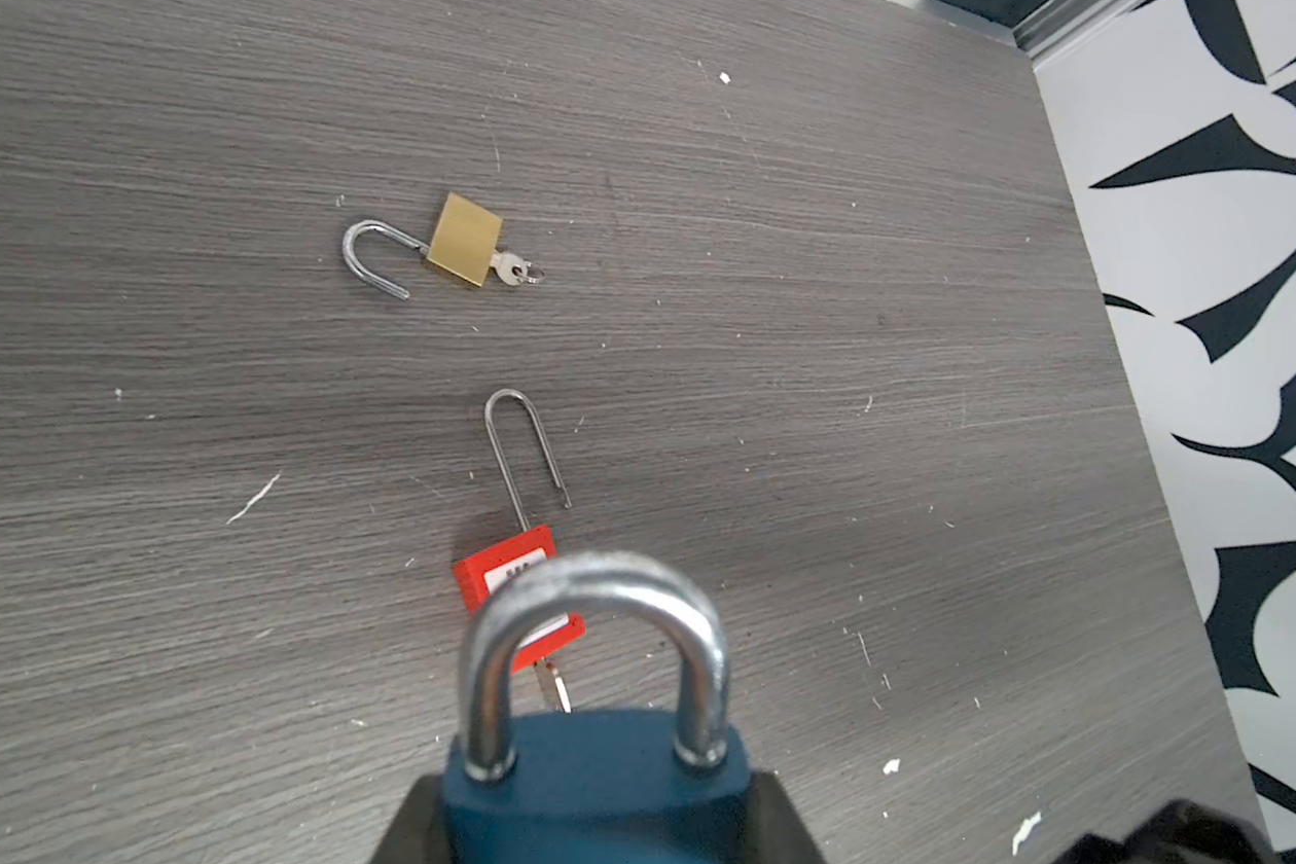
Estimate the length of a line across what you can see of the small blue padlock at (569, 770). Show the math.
Physical span ≈ 3.7 cm
Edge pixels: (447, 765), (748, 779)
Span in pixels = √((748 − 447)² + (779 − 765)²) = 301 px
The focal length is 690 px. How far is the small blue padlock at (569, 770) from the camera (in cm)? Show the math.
Depth = focal length × physical span ÷ span in pixels = 690 × 3.7 ÷ 301 = 8.5 cm
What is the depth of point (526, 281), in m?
0.329
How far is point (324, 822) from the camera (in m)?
0.243
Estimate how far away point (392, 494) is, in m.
0.280
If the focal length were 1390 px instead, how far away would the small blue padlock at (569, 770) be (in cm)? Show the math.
Depth = focal length × physical span ÷ span in pixels = 1390 × 3.7 ÷ 301 = 17.1 cm
